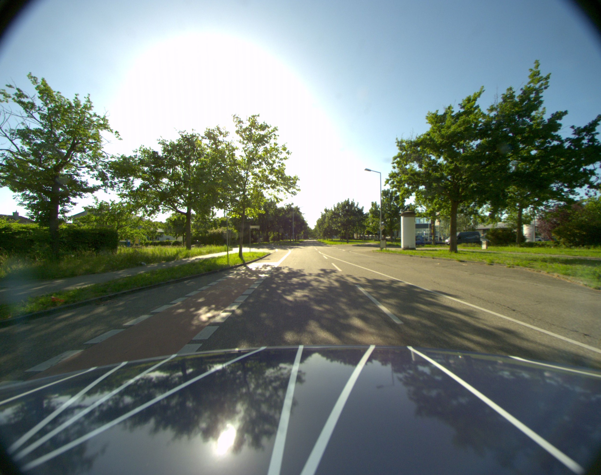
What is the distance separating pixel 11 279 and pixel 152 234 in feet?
159

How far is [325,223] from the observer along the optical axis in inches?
2922

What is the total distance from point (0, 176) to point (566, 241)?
34.1 meters

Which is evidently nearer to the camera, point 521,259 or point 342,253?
point 521,259

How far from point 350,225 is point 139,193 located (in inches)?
1505

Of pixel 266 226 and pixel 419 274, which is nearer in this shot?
pixel 419 274

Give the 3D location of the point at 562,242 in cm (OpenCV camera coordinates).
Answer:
(2118, 18, 1714)

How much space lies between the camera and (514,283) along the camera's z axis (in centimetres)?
777

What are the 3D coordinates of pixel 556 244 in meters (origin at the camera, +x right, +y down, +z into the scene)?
(21.20, 0.35, 17.57)

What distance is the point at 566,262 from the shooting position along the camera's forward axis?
10.7 m

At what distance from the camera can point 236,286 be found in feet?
25.8

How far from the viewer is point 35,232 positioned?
11544 millimetres

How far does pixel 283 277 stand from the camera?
30.5ft

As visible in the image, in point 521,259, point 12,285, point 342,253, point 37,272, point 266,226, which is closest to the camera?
point 12,285

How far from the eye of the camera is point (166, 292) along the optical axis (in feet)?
23.9

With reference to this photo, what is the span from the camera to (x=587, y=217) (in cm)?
2925

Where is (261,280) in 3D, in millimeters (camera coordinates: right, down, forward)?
(-1670, 1678, 8835)

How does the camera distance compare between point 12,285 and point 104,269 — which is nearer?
point 12,285

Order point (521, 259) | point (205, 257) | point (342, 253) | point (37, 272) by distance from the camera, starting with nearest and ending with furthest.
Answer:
point (37, 272), point (521, 259), point (205, 257), point (342, 253)

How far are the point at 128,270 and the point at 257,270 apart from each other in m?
6.81

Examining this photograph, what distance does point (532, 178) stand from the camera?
38.7ft

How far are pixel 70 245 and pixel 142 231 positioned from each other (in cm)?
1552

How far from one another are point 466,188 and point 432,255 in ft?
17.1
